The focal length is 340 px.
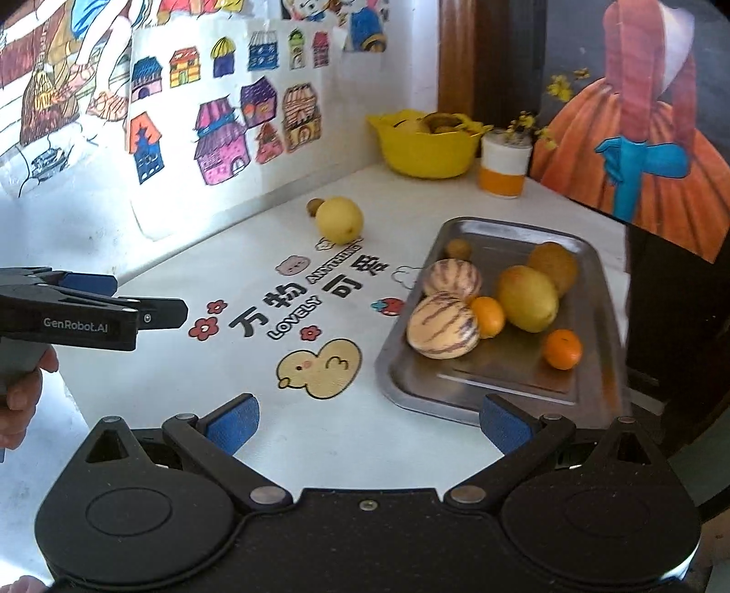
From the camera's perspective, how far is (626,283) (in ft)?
1.079

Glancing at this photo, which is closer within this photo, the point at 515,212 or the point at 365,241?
the point at 365,241

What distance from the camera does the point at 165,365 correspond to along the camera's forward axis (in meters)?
0.265

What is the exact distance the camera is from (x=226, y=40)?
282 mm

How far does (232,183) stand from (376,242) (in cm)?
20.7

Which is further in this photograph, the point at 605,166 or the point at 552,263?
the point at 605,166

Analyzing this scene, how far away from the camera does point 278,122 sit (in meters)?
0.410

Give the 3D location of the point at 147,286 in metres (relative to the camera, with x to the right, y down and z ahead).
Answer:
(-0.250, -0.032, 0.325)

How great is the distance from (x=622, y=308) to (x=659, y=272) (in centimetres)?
64.0

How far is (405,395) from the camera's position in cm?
23.3

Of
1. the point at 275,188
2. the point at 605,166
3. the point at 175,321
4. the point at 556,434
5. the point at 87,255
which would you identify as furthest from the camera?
the point at 605,166

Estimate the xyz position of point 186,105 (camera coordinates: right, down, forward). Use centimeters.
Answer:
(-21.1, -24.3, 29.7)

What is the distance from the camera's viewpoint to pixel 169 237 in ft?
1.201

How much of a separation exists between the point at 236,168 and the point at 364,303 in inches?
10.17

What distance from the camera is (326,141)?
0.503 m

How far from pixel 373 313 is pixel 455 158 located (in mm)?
351

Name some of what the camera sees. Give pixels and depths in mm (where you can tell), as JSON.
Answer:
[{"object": "tray", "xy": [593, 292], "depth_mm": 310}, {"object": "table", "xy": [255, 438]}]

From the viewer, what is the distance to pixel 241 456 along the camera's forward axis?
0.209 metres
